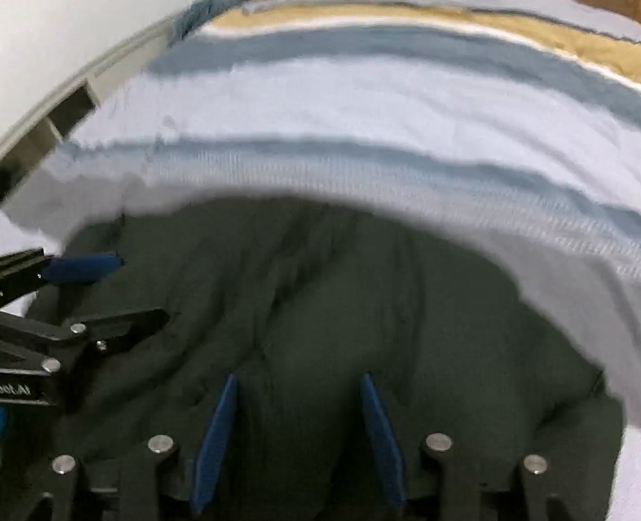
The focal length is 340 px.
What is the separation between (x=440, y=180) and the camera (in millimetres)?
360

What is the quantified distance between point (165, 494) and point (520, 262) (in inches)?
12.41

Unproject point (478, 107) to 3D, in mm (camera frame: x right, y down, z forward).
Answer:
(245, -239, 443)

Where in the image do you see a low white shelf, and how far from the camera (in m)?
(73,107), 1.219 m

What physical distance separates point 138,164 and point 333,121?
34.1 cm

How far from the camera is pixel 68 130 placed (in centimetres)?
125.9

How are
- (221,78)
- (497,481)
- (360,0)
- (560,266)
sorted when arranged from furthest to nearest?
(360,0)
(221,78)
(560,266)
(497,481)

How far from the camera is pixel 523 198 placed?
1.038ft

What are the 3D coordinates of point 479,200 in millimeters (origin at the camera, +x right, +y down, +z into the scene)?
(170, -65, 329)

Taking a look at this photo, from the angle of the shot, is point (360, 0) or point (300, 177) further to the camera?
point (360, 0)

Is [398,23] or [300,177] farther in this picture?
[398,23]

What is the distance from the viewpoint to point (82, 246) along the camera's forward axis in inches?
10.62

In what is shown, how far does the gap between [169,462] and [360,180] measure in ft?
1.160

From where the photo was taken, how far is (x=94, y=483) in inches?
2.14

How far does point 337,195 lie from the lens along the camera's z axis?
37.1 cm

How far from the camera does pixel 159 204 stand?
16.85 inches

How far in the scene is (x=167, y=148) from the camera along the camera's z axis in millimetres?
524

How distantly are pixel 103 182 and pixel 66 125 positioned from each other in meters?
1.254
